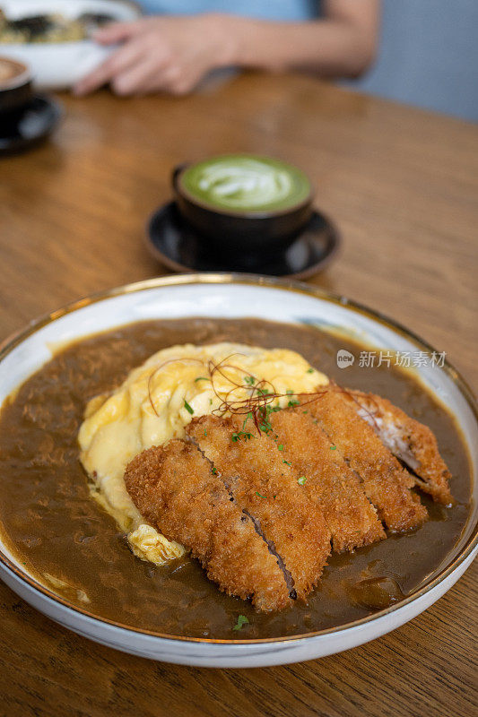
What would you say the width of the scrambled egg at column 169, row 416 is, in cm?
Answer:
around 10.9 cm
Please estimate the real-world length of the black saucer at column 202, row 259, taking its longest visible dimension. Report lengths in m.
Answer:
around 0.140 m
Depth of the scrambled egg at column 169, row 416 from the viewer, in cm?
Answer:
around 56.8 cm
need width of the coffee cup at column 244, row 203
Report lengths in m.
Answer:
around 0.098 m
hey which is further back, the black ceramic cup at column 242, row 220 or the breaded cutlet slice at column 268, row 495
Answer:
the black ceramic cup
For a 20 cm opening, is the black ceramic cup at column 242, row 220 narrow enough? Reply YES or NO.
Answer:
YES
